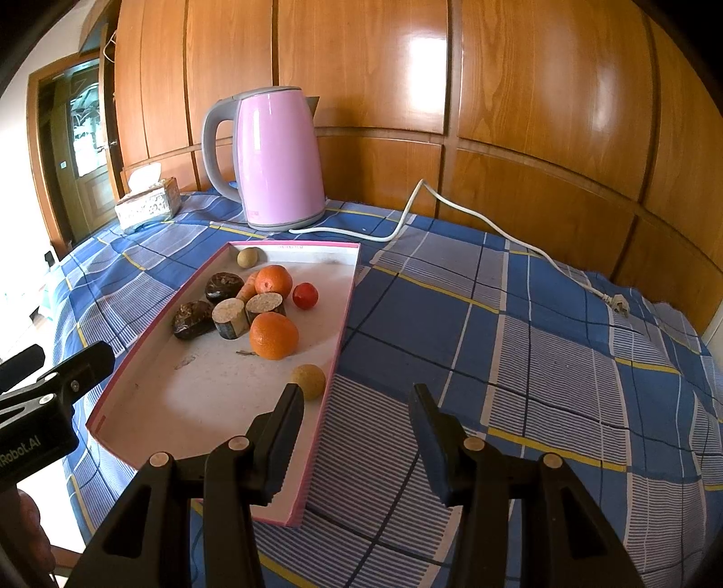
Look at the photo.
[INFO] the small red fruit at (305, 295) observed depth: 264 mm
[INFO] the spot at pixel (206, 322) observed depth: 240 mm
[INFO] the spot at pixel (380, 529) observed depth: 128 mm
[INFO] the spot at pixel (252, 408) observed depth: 189 mm
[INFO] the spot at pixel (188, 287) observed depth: 272 mm
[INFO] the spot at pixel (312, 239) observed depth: 398 mm
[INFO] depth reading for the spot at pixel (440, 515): 134 mm
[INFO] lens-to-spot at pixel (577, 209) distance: 341 mm
